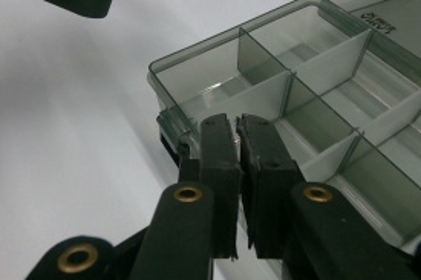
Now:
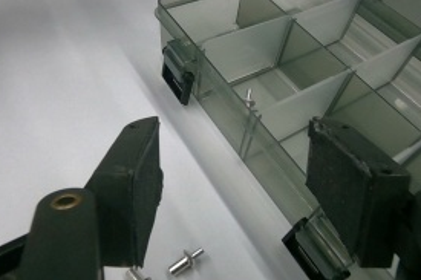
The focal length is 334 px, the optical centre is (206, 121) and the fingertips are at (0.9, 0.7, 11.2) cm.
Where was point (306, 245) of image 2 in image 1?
out of view
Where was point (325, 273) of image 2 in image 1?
out of view
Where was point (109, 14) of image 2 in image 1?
[107, 75]
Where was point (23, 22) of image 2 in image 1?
[22, 95]
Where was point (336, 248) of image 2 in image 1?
out of view
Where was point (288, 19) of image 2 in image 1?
[287, 74]
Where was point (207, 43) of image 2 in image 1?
[199, 114]
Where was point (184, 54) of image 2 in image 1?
[176, 125]
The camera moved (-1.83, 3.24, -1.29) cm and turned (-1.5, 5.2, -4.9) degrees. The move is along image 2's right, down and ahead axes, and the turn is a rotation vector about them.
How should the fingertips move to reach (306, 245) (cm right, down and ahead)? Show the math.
Same point in image 1: out of view, so can't triangulate
Estimated depth ≈ 13.4 cm
Right of the camera = (x - centre x) · depth / focal length = (306 - 206) · 13.4 / 334 = 4.0 cm
Down from the camera = (y - centre y) · depth / focal length = (245 - 121) · 13.4 / 334 = 5.0 cm
Offset = (right, down, depth) - fingertips = (4.0, 5.0, 13.4) - (0.9, 0.7, 11.2) = (3.1, 4.3, 2.2) cm
Between the fingers? no
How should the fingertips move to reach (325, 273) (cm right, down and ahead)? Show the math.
Same point in image 1: out of view, so can't triangulate
Estimated depth ≈ 13.0 cm
Right of the camera = (x - centre x) · depth / focal length = (325 - 206) · 13.0 / 334 = 4.6 cm
Down from the camera = (y - centre y) · depth / focal length = (273 - 121) · 13.0 / 334 = 5.9 cm
Offset = (right, down, depth) - fingertips = (4.6, 5.9, 13.0) - (0.9, 0.7, 11.2) = (3.7, 5.2, 1.8) cm
Between the fingers? no
